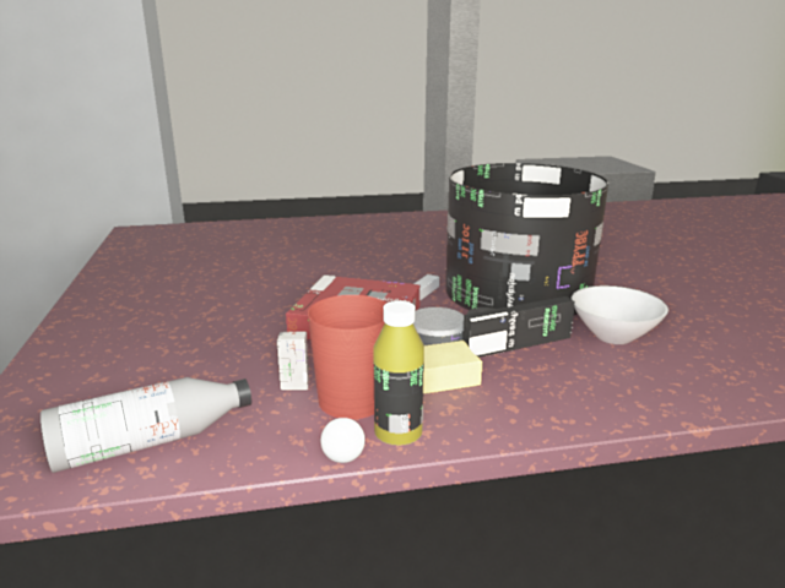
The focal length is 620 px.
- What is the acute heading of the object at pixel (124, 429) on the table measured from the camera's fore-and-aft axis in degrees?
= 62
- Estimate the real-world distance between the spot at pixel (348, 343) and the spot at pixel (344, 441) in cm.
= 10.2
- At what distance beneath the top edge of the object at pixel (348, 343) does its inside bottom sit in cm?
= 11.0
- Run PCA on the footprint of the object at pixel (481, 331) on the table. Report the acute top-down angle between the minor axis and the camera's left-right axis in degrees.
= 67
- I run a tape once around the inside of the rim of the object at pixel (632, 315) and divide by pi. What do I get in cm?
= 11.8
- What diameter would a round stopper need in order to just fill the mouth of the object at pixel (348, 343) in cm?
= 8.9
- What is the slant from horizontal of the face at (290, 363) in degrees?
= 90
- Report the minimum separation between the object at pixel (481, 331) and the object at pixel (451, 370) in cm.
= 1.2
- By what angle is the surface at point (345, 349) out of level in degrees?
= 87
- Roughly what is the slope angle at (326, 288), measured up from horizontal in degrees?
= 0
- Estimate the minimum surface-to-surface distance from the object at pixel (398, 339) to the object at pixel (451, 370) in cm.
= 4.8
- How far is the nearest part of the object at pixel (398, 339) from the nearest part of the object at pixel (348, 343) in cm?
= 0.9
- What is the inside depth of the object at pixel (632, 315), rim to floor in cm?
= 4.6
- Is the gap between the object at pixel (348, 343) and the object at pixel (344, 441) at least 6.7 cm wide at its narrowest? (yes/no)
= No.
